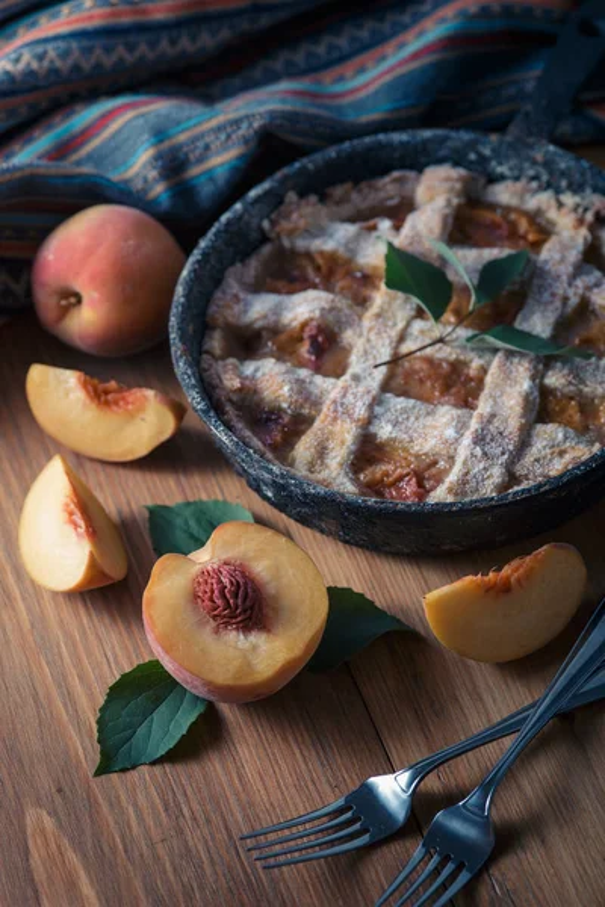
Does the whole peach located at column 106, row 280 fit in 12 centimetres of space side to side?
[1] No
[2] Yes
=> 2
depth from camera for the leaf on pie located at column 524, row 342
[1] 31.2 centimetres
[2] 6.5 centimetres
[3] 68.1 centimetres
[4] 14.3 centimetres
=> 3
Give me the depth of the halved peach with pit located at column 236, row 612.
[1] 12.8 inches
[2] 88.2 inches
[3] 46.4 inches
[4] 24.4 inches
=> 4
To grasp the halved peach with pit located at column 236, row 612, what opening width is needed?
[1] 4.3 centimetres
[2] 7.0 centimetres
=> 2
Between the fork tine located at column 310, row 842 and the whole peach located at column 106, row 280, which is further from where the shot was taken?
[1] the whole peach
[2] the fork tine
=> 1
